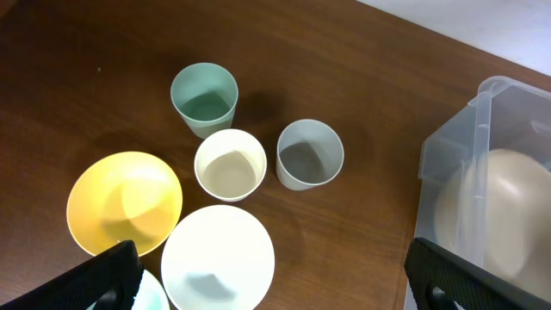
<question>Determine whether the gripper is lined up with the cup at x=203, y=89 to a tolerance of 2 inches.</question>
<answer>No</answer>
<question>Tell me the gap between the fingertips and the container at x=504, y=120. Use inches. Use a full sentence.</question>
<answer>The distance separating the container at x=504, y=120 from the fingertips is 15.6 inches.</answer>
